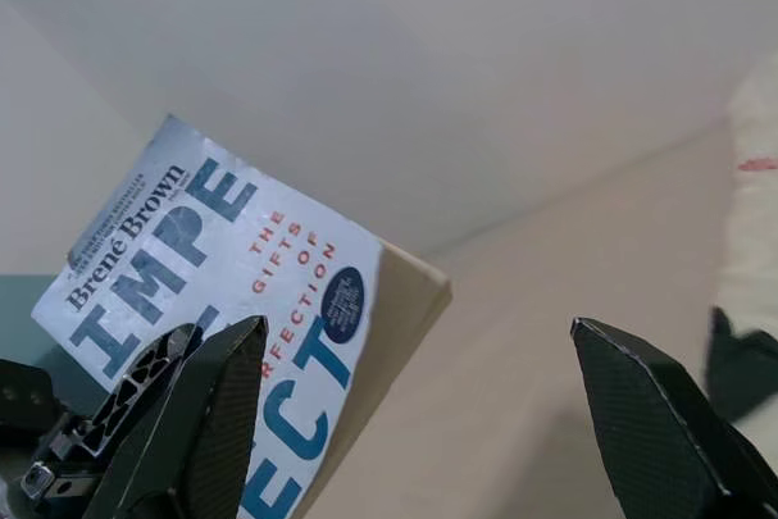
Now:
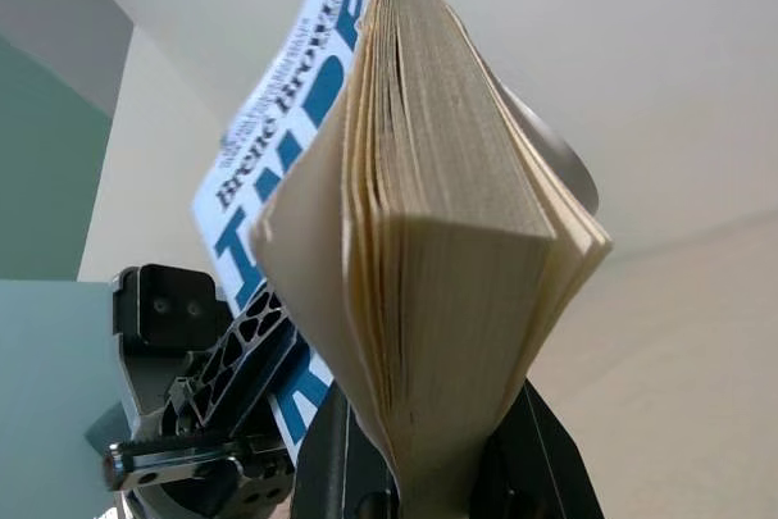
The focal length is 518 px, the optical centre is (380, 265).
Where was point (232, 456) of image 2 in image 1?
moved
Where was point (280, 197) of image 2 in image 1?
moved
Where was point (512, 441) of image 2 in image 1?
on the gripper
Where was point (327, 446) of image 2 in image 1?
on the gripper
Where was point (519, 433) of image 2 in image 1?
on the gripper
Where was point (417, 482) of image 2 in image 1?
on the gripper
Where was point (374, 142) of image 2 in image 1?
moved
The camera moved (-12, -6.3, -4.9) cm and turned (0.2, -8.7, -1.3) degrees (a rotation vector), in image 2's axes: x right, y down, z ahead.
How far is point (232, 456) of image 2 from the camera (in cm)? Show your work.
Same point in image 1: it moved, so can't triangulate
Depth: about 16.7 cm
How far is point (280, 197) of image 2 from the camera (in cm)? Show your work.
Same point in image 1: it moved, so can't triangulate
Depth: about 6.8 cm
